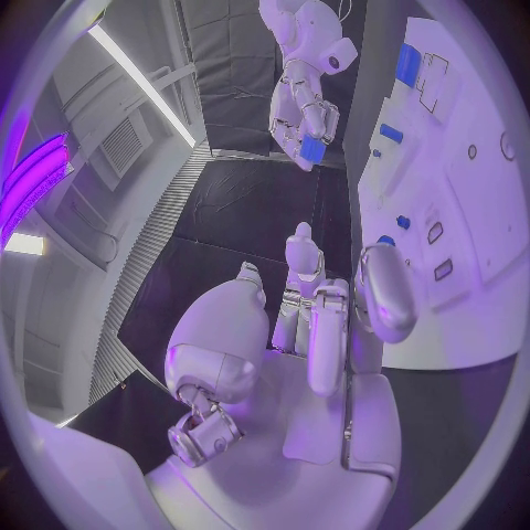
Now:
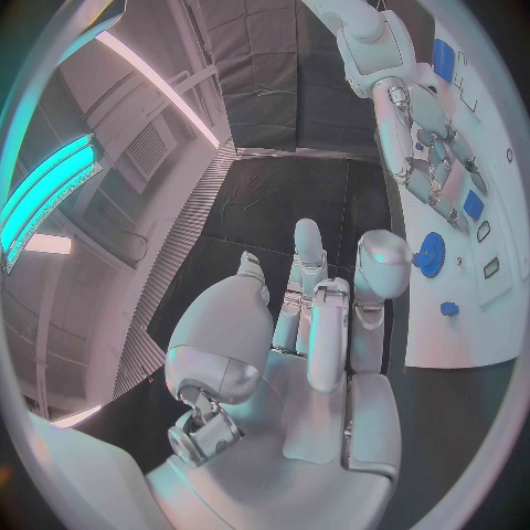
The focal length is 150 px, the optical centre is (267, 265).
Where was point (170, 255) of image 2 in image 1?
[140, 257]
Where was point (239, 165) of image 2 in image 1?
[212, 166]
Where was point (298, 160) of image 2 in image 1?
[271, 164]
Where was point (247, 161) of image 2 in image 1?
[221, 163]
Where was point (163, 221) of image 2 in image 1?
[135, 221]
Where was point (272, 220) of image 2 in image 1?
[242, 222]
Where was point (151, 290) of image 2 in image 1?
[122, 294]
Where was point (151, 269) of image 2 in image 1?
[122, 271]
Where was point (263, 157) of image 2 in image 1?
[237, 159]
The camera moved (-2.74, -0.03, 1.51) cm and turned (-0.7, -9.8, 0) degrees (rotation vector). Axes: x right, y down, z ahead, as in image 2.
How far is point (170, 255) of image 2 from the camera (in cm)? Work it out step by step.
Same point in image 1: (140, 257)
Lens distortion: too large to triangulate
Depth by eye ≈ 116.7 cm
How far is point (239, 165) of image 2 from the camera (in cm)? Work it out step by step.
Same point in image 1: (212, 166)
Lens distortion: too large to triangulate
Depth by eye ≈ 130.3 cm
